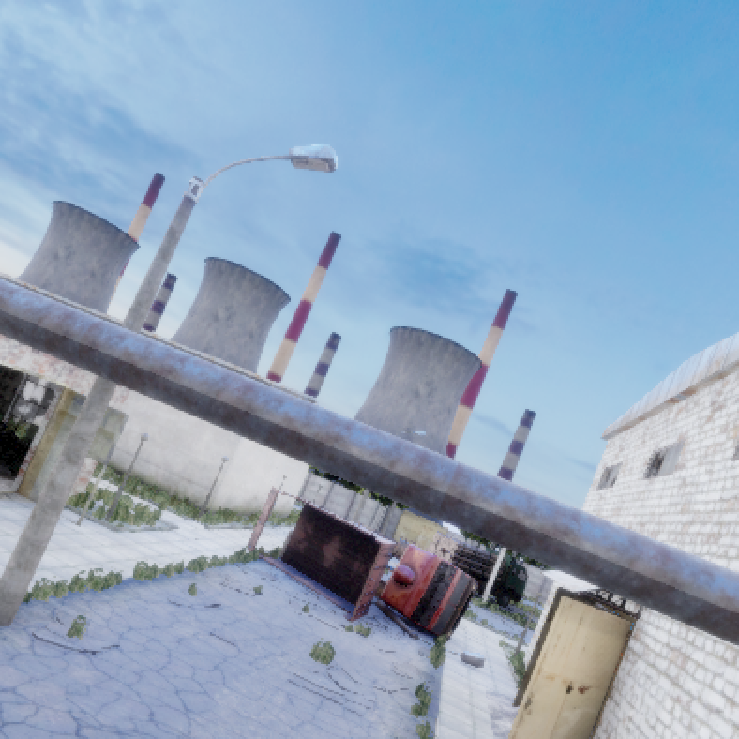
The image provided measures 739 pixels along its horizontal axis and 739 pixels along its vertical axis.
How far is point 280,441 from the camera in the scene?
5.77m

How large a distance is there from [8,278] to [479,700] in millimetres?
35274

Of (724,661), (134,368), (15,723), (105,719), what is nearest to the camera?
(134,368)

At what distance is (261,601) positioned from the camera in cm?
1897

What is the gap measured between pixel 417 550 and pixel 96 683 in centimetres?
1741

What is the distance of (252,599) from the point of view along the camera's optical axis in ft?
61.4

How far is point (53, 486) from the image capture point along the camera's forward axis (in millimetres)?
10573

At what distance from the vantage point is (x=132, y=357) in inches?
242

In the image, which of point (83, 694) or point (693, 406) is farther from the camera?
point (693, 406)

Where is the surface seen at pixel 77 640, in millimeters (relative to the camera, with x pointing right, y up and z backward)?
(-5565, -5206, -10773)

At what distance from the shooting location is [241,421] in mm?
5851

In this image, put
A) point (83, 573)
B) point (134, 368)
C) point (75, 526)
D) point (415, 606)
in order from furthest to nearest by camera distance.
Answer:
point (415, 606) → point (75, 526) → point (83, 573) → point (134, 368)

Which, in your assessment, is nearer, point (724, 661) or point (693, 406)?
point (724, 661)

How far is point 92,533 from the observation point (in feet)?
61.2

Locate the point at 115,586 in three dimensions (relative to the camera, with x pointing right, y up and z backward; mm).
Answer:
(-6503, -5598, -14617)

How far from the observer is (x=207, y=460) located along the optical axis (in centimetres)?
3244

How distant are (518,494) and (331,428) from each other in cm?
183

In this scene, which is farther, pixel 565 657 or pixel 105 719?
pixel 565 657

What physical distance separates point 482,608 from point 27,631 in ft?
119

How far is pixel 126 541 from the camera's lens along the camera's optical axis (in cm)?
1944

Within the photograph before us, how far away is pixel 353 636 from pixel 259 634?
487 cm

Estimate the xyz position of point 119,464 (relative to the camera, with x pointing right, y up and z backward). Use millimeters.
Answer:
(-14183, -5537, -33095)

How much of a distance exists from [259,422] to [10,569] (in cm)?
765
